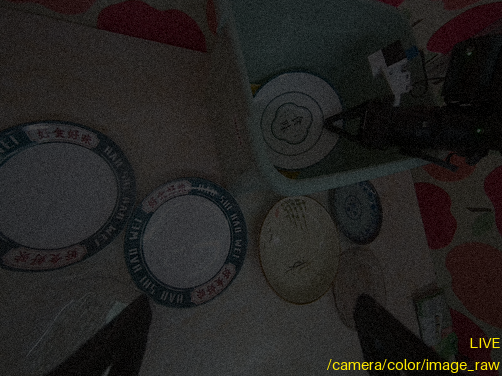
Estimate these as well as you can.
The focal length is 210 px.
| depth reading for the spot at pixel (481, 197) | 51.5 cm |
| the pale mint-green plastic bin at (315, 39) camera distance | 34.6 cm |
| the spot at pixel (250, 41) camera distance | 32.2 cm |
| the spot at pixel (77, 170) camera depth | 29.6 cm |
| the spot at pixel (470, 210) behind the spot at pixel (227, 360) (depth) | 20.7 cm |
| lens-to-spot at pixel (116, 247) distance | 30.1 cm |
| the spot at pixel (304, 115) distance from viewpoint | 38.9 cm |
